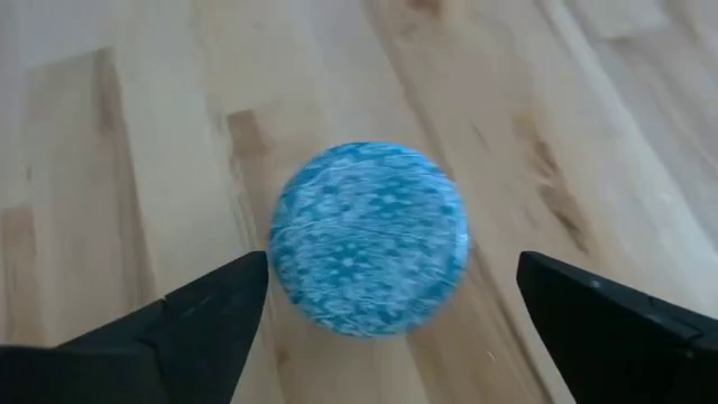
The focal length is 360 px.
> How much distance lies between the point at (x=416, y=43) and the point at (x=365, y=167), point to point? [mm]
95
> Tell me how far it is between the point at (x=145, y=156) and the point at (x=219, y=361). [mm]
116
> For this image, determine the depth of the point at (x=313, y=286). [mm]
99
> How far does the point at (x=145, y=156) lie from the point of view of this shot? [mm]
158
